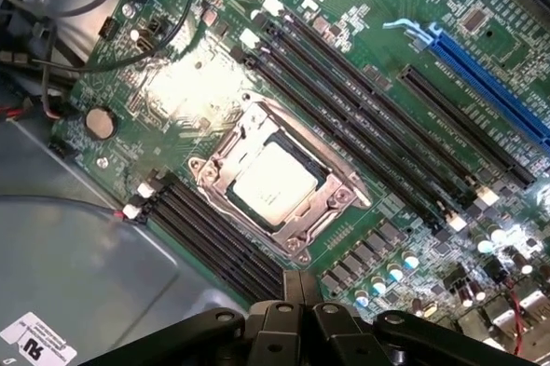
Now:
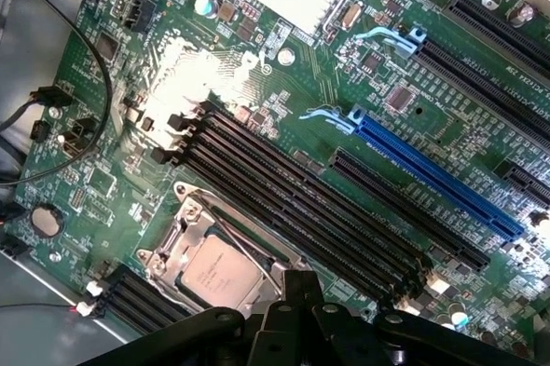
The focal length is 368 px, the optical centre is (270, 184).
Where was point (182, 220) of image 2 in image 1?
[243, 127]
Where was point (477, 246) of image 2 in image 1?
[523, 169]
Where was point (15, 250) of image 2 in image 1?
[62, 151]
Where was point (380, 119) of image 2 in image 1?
[452, 39]
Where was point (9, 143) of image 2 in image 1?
[68, 48]
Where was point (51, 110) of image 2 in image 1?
[125, 7]
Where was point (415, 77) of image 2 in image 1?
[491, 0]
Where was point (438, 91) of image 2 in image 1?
[511, 16]
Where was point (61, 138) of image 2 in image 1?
[134, 33]
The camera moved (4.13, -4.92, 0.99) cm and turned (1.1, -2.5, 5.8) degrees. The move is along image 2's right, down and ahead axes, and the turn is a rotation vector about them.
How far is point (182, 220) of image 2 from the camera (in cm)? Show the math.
In image 1: (243, 127)
Lens distortion: small
Without the rotation = (243, 127) rotated by (-1.1, 2.5, -5.8) degrees = (254, 137)
Shift in y = 137 - 220 = -83 px
Pixels from centre = 137 - 184 = -47 px
Depth = (focal length * move down - pixels from centre * move ahead) / shift = (368 * (-4.92) - (-47) * 0.99) / (-83) = (-1810.56 - (-46.53)) / (-83) = -1764.03 / (-83) = 21.3 cm
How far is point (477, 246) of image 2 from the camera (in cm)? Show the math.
In image 1: (523, 169)
Lens distortion: small
Without the rotation = (523, 169) rotated by (-1.1, 2.5, -5.8) degrees = (544, 149)
Shift in y = 149 - 246 = -97 px
Pixels from centre = 149 - 184 = -35 px
Depth = (focal length * move down - pixels from centre * move ahead) / shift = (368 * (-4.92) - (-35) * 0.99) / (-97) = (-1810.56 - (-34.65)) / (-97) = -1775.91 / (-97) = 18.3 cm
